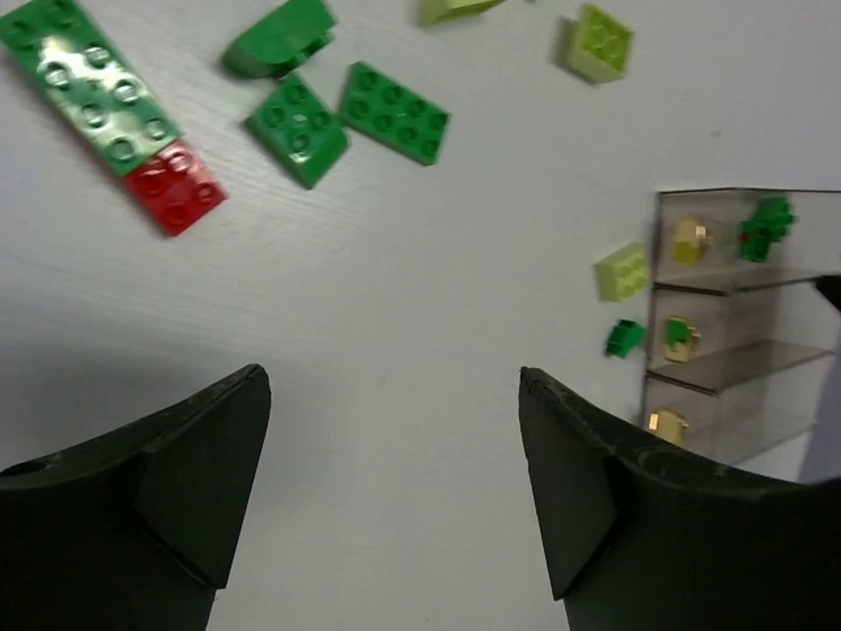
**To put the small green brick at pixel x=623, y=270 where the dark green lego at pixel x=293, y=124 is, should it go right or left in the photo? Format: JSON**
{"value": "left"}

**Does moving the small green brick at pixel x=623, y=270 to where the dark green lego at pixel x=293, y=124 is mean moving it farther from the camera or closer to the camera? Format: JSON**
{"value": "closer"}

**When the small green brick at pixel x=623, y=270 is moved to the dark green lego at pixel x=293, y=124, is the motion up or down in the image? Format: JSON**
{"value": "up"}

